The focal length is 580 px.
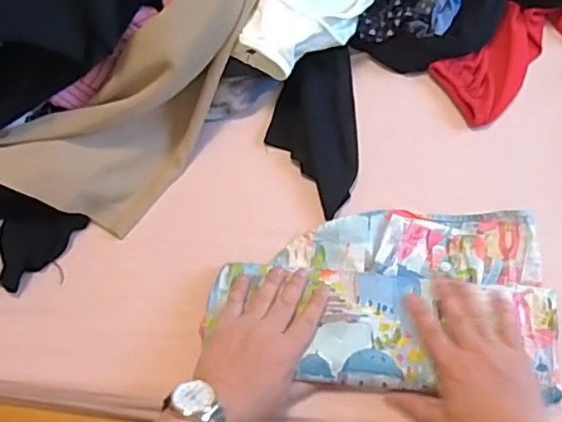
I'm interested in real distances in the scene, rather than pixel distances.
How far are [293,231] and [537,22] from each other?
1.349 ft

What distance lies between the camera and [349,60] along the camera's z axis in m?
0.718

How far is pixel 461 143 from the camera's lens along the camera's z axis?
2.248 ft

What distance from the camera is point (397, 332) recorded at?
0.580 m

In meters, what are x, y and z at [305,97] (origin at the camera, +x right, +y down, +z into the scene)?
(0.031, -0.136, 0.696)

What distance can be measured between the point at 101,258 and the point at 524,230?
46.4 centimetres

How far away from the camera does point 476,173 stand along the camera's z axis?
670 mm

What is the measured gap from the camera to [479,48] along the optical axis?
0.716 meters

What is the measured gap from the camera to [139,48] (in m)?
0.602

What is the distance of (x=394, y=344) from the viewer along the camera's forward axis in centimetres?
57.7

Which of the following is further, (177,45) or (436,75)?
(436,75)

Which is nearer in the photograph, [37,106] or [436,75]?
[37,106]

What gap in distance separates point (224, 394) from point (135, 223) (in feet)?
0.779

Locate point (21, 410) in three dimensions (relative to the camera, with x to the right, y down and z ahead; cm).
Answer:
(-28.5, 21.8, 66.2)

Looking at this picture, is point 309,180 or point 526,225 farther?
point 309,180

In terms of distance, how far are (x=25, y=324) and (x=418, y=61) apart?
548mm

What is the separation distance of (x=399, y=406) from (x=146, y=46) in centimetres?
44.4

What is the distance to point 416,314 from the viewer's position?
1.919ft

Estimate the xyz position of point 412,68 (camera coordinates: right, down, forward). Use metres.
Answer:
(0.164, -0.176, 0.715)

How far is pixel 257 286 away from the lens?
618 millimetres

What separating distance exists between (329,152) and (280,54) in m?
0.123
